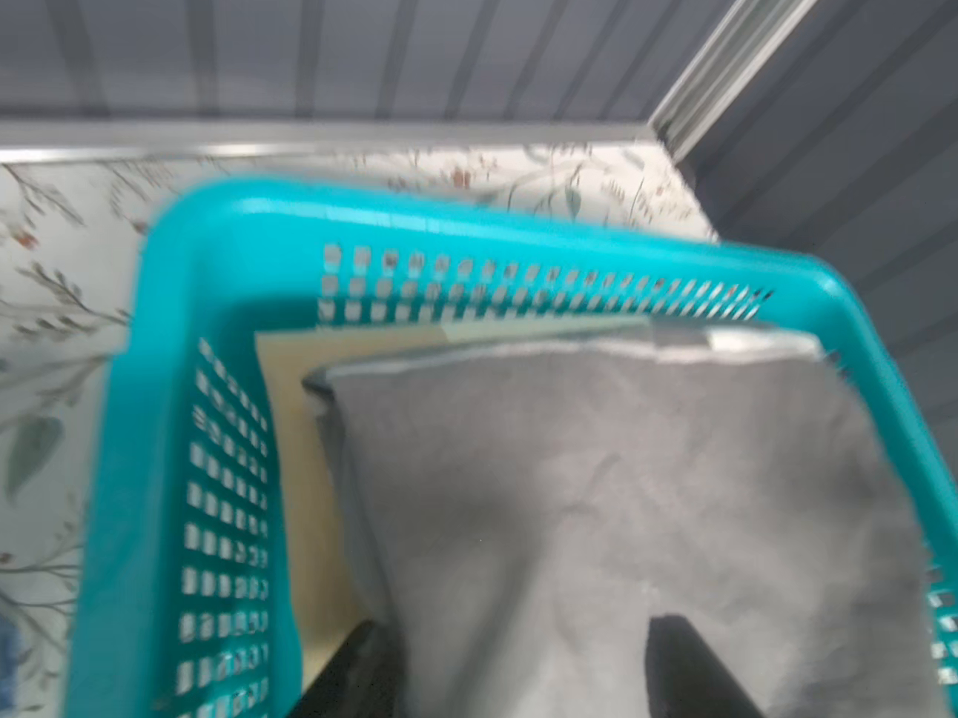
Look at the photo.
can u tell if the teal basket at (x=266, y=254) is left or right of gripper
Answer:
From what I can see, left.
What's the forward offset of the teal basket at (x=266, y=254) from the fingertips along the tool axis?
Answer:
0.110 meters in the pointing direction.
